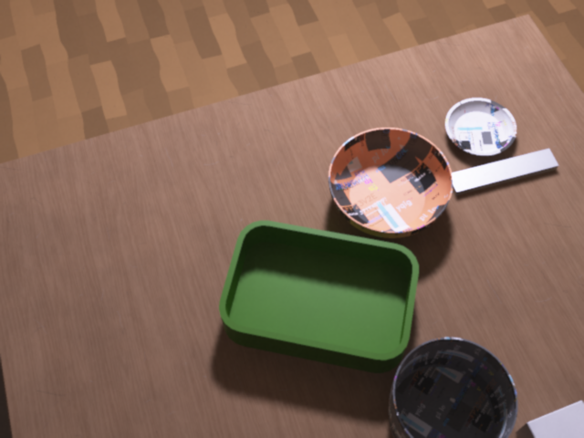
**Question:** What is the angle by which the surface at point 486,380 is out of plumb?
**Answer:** 4°

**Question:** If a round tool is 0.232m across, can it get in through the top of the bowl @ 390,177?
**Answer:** no

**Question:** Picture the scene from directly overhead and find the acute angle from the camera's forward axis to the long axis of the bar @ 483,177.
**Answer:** 77°

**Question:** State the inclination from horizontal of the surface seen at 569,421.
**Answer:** 0°

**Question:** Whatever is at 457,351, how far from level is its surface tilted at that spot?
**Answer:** 88°

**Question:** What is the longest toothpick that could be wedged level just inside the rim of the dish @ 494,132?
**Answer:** 0.076m

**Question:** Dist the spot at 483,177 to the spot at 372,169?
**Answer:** 0.126m

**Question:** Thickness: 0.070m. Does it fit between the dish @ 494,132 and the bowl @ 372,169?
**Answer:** no

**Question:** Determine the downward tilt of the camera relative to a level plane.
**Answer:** 61°

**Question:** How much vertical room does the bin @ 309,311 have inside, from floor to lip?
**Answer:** 0.038m

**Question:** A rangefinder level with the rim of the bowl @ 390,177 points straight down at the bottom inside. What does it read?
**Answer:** 0.037m

